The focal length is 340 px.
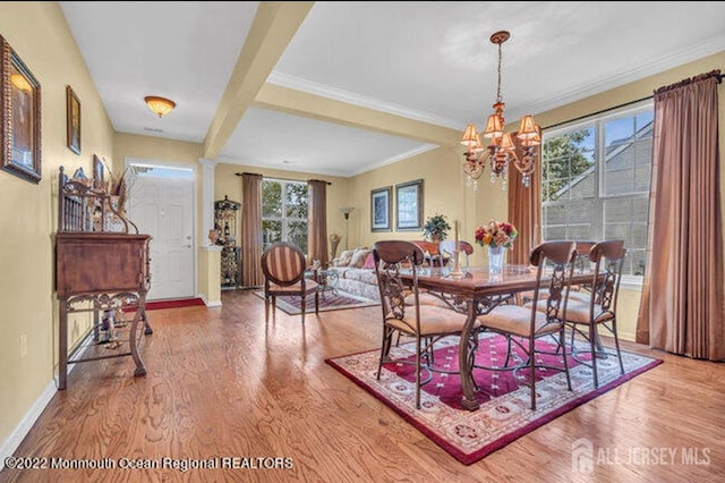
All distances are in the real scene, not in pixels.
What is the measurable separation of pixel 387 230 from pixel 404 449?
17.8ft

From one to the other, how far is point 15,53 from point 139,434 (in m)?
1.95

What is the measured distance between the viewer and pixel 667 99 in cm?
291

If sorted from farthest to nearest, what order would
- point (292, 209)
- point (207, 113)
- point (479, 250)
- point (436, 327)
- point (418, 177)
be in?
point (292, 209) > point (418, 177) > point (479, 250) > point (207, 113) > point (436, 327)

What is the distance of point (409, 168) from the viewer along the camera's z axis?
6328mm

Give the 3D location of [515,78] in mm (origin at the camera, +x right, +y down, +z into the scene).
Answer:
(1495, -1583, 3264)

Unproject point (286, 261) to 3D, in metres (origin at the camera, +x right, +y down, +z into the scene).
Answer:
(-0.92, 0.24, 4.04)

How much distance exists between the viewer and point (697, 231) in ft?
8.98

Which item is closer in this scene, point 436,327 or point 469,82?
point 436,327

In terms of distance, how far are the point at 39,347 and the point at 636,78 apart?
5086mm

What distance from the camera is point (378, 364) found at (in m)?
2.56

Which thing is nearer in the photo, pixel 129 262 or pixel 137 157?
pixel 129 262

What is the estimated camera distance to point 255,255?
6.84 m

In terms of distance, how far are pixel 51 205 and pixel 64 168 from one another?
0.38 m

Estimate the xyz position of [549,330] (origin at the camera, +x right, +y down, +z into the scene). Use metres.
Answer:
(1.20, 0.57, 2.14)

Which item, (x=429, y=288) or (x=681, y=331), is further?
(x=681, y=331)

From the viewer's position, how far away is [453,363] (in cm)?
263

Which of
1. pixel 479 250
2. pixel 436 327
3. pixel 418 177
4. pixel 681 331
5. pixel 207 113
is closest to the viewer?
pixel 436 327

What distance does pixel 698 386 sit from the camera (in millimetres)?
2242

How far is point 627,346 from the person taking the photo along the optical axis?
121 inches

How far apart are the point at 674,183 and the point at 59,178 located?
4.76 m

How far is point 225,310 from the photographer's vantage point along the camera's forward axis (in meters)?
4.66

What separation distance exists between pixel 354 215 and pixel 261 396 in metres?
6.14
